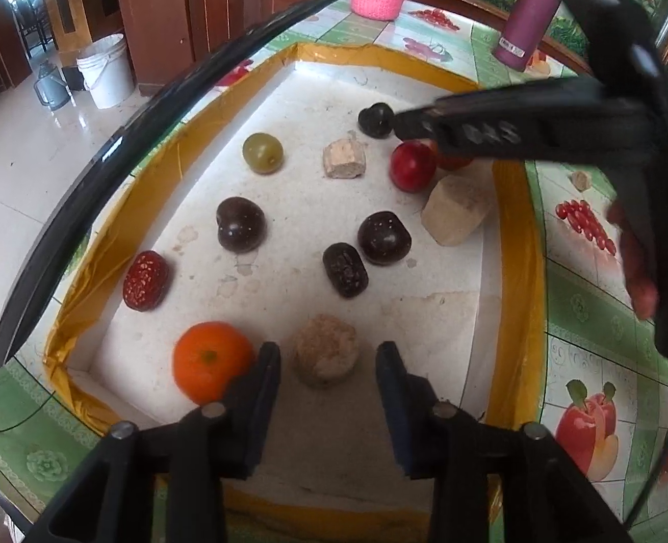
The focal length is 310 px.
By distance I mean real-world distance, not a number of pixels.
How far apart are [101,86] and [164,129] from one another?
1687 millimetres

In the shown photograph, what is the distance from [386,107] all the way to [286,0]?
123.7 centimetres

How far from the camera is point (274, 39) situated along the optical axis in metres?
0.270

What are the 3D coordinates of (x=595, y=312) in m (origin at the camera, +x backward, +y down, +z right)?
(-0.179, 0.032, 0.204)

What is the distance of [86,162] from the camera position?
106.4 centimetres

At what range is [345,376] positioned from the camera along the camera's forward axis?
0.448ft

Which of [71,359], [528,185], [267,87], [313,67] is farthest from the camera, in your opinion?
[313,67]

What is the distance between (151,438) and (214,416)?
1.9cm

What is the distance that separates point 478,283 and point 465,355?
0.146 ft

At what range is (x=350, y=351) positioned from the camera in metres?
0.129

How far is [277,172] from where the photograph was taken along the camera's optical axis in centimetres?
18.4

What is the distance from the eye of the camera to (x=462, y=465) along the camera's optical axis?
53mm

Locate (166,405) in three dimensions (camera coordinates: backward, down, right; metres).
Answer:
(-0.117, 0.060, -0.075)

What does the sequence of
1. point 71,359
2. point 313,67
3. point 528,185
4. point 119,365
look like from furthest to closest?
1. point 313,67
2. point 528,185
3. point 119,365
4. point 71,359

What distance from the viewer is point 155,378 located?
121mm

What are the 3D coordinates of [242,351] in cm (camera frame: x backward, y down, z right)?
(-11.4, 3.1, -3.5)

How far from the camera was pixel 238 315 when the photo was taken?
142 mm

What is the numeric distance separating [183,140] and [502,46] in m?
0.495

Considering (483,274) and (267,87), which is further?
(267,87)

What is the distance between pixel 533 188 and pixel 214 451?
0.280 m

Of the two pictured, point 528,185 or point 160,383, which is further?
point 528,185

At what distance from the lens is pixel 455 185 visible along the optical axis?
0.519 ft

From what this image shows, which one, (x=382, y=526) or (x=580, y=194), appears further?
(x=580, y=194)
